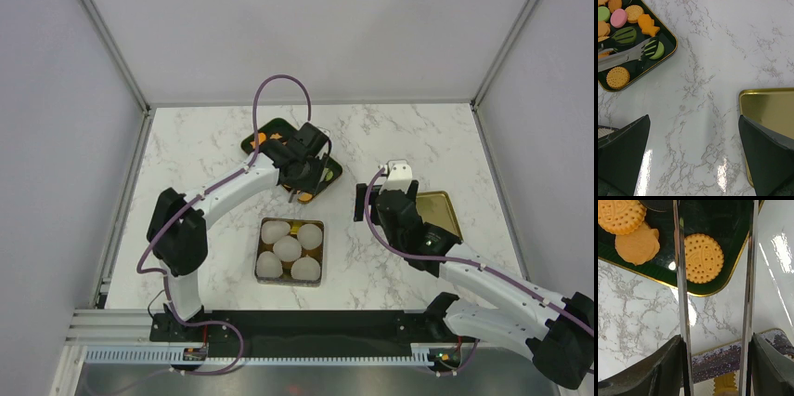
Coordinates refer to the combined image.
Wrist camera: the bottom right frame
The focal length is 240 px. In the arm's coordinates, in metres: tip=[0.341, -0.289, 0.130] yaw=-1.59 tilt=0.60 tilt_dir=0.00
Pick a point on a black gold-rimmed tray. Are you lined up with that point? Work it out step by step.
Black gold-rimmed tray: pixel (721, 223)
Going straight down, the gripper lands at: (718, 296)
Gap right in the picture ≈ 0.003 m
Gap up in the picture ≈ 0.076 m
Picture right, in the arm's axes = (cos(yaw), sin(yaw)) = (cos(-1.59), sin(-1.59)) = (-0.019, -1.000)
Picture up, in the arm's axes = (-sin(yaw), cos(yaw)) = (1.000, -0.019)
Move = gap right * picture right + gap up * picture up = 0.003 * (-0.019, -1.000) + 0.076 * (1.000, -0.019) = (0.076, -0.004) m
Goal = tip + move = (0.341, -0.289) + (0.076, -0.004) = (0.417, -0.293) m
Length of the move = sqrt(0.076^2 + (-0.004)^2) = 0.076 m
Lined up (within 0.02 m)? 0.076 >= 0.02, so no
